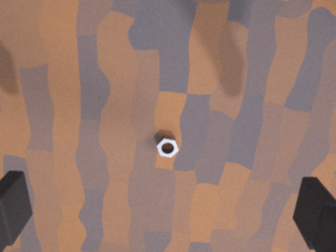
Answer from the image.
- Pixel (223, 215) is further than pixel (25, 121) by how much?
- 24 millimeters
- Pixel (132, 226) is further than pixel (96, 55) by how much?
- 40 millimeters
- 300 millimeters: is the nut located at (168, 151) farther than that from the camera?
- No
